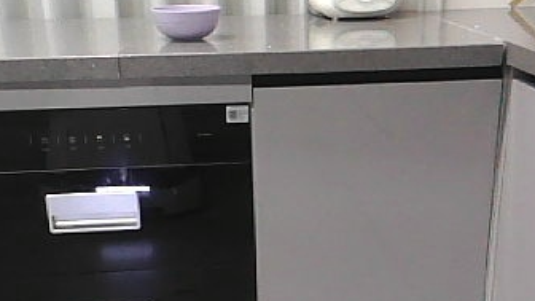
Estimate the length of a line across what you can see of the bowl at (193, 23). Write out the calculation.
True size: about 11.4 cm
Edge pixels: (155, 23), (217, 23)
Size in the image = 217 - 155 = 62 px
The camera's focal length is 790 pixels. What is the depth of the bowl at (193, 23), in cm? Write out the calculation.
Distance from the camera = focal length * true size / size in the image = 790 * 11.4 / 62 = 145.3 cm
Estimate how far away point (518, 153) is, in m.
1.398
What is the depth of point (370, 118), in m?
1.435
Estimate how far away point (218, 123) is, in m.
1.410
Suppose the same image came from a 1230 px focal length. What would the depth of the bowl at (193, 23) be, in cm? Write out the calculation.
Distance from the camera = focal length * true size / size in the image = 1230 * 11.4 / 62 = 226.2 cm
